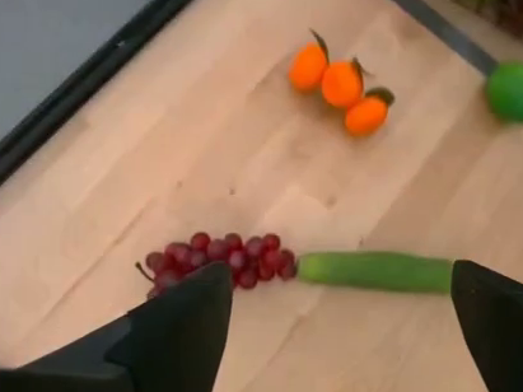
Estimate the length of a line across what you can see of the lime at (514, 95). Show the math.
Actual size ≈ 6.0 cm
Edges: (514, 63), (514, 121)
Size in pixels = 121 - 63 = 58 px
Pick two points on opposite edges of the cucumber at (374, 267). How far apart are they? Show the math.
Actual size ≈ 3.3 cm
Edges: (373, 288), (376, 252)
Size in pixels = √((376 - 373)² + (288 - 252)²) = 36 px
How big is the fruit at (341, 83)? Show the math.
Actual size ≈ 4.2 cm
Edges: (341, 61), (341, 107)
Size in pixels = 107 - 61 = 46 px
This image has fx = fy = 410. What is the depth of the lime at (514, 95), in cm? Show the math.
Depth = focal length · actual size / size in pixels = 410 · 6.0 / 58 = 42.4 cm
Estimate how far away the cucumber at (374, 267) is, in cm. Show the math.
Depth = focal length · actual size / size in pixels = 410 · 3.3 / 36 = 37.6 cm
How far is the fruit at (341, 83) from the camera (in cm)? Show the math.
Depth = focal length · actual size / size in pixels = 410 · 4.2 / 46 = 37.4 cm
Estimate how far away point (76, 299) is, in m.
0.374
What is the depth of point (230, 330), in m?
0.388
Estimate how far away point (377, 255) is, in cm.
38.7
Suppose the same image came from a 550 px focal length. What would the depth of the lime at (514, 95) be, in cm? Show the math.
Depth = focal length · actual size / size in pixels = 550 · 6.0 / 58 = 56.9 cm
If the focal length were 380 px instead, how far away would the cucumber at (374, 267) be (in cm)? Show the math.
Depth = focal length · actual size / size in pixels = 380 · 3.3 / 36 = 34.8 cm
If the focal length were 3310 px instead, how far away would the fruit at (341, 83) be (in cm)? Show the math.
Depth = focal length · actual size / size in pixels = 3310 · 4.2 / 46 = 302.2 cm
